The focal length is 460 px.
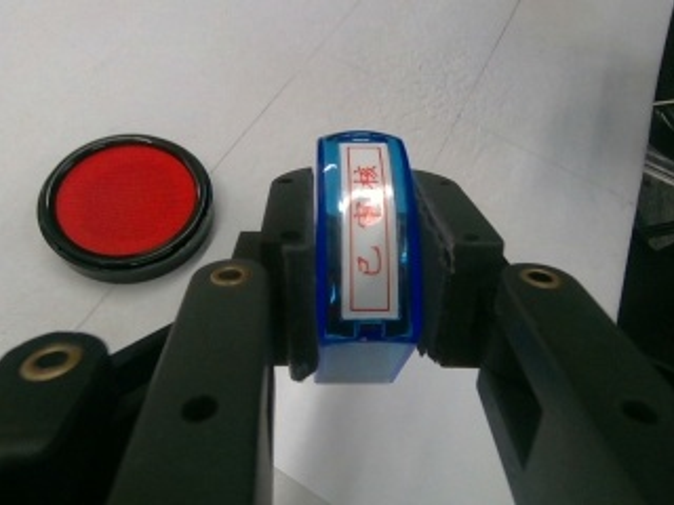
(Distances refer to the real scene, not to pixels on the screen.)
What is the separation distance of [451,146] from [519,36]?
0.120 m

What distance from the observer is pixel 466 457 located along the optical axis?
0.570 ft

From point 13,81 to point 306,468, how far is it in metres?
0.229

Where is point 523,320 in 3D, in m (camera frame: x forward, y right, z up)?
(0.070, 0.029, -0.010)

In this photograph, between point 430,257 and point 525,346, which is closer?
point 525,346

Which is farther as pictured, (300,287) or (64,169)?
(64,169)

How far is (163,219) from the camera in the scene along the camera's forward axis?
18.7 centimetres

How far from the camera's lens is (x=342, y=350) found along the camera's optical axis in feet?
0.326

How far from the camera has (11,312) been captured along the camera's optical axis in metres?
0.171

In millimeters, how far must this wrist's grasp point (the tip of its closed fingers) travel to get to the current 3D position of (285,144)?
136

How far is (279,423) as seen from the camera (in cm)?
16.8

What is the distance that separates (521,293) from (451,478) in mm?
123

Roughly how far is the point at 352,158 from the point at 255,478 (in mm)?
71

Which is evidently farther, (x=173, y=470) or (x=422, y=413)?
(x=422, y=413)

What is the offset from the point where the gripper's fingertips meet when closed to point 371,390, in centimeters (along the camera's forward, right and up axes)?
(7.2, 1.1, -5.9)

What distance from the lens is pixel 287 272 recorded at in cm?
8.5

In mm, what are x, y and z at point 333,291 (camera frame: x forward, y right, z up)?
(95, -1, -8)

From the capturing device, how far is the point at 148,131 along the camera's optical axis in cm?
22.1

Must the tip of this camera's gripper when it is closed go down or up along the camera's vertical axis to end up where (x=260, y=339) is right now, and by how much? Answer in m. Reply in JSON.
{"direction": "down", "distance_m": 0.017}

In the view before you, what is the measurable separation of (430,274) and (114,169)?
0.158 m

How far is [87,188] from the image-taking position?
0.616ft

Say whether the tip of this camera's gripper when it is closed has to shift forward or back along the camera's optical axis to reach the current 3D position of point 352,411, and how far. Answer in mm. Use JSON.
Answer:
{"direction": "forward", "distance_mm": 67}

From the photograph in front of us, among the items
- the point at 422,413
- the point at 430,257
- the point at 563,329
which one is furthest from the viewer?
the point at 422,413

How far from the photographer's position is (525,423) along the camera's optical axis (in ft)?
0.244

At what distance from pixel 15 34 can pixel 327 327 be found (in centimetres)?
25.5

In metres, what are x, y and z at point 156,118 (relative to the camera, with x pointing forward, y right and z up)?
(0.226, -0.090, 0.067)

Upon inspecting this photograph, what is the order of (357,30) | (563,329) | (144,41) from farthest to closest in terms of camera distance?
(357,30), (144,41), (563,329)
